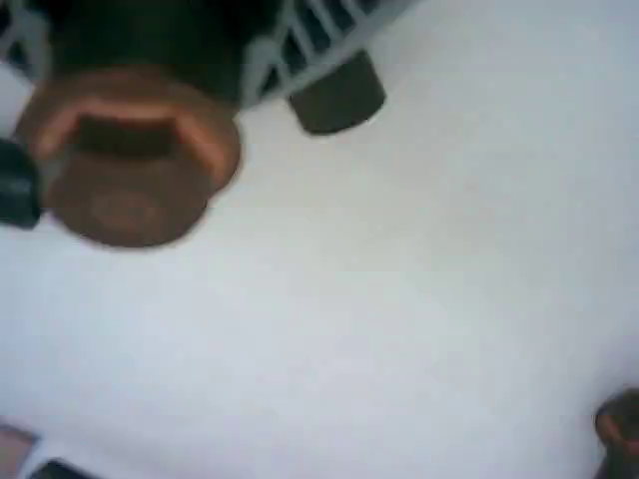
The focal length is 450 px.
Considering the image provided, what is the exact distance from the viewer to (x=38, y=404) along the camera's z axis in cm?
19.5

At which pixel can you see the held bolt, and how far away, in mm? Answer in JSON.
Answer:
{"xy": [130, 166], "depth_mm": 54}
